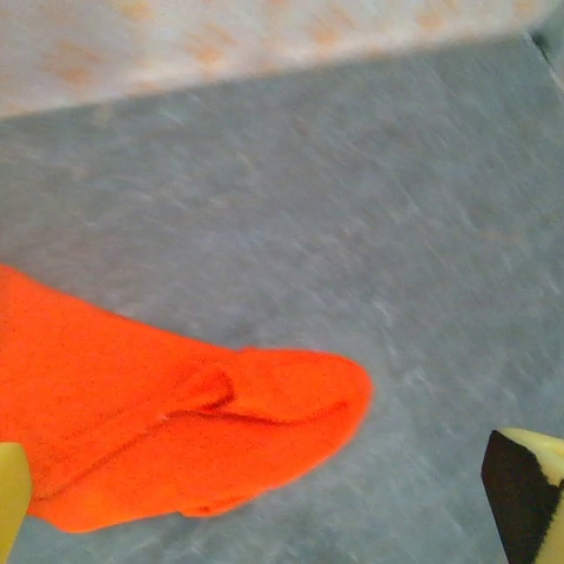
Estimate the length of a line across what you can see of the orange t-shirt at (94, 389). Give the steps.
Physical span ≈ 15.7 cm
Opposite edges: (50, 522), (120, 316)
Span in the image = √((120 − 50)² + (522 − 316)²) = 218 px
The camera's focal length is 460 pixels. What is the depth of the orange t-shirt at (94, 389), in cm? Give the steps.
Distance = focal length × physical span / span in the image = 460 × 15.7 / 218 = 33.1 cm
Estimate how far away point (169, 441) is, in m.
0.348
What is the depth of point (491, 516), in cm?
37.2
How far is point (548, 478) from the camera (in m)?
0.074
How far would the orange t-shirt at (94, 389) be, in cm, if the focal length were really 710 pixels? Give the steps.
Distance = focal length × physical span / span in the image = 710 × 15.7 / 218 = 51.1 cm
